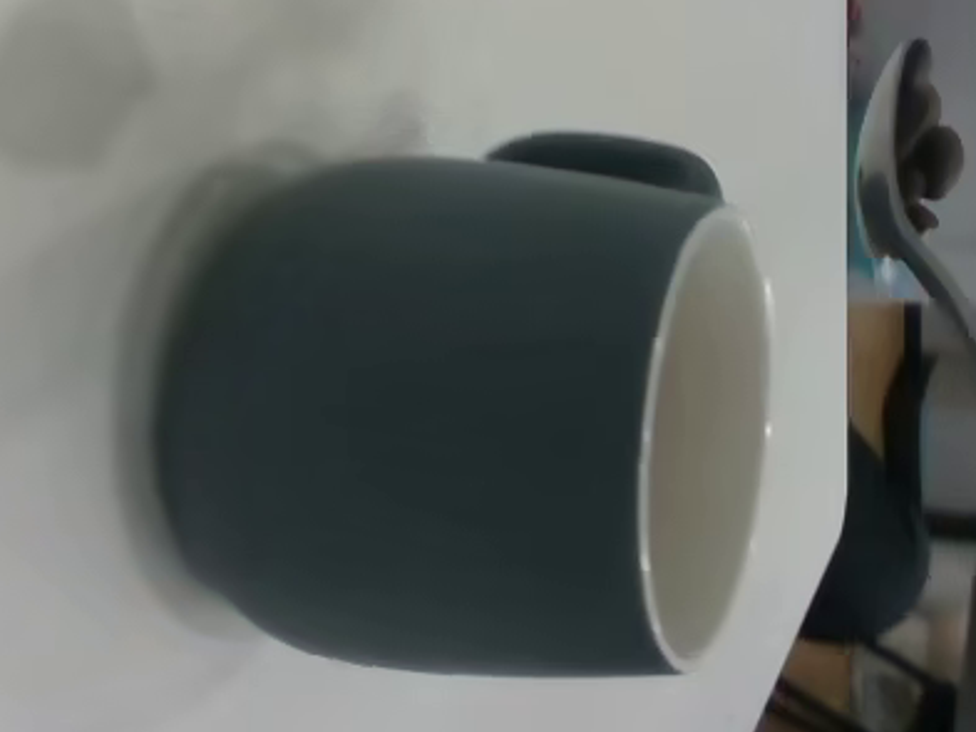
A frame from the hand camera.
teleop here, will the mug at x=463, y=390 fit between the pads at 20 cm open?
Yes
Which is nearest the camera out of the handle at x=562, y=150 and the mug at x=463, y=390?
Pretty sure it's the mug.
